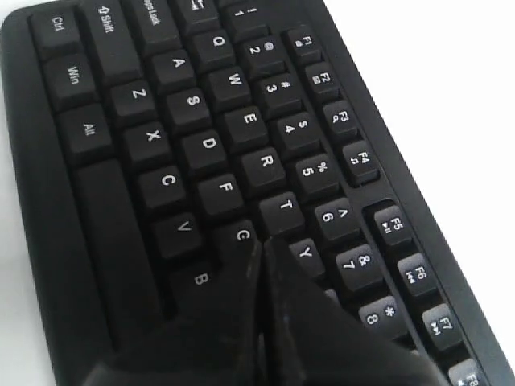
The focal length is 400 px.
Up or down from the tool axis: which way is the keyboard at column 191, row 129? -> up
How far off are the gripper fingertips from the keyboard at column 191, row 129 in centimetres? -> 6.8 centimeters
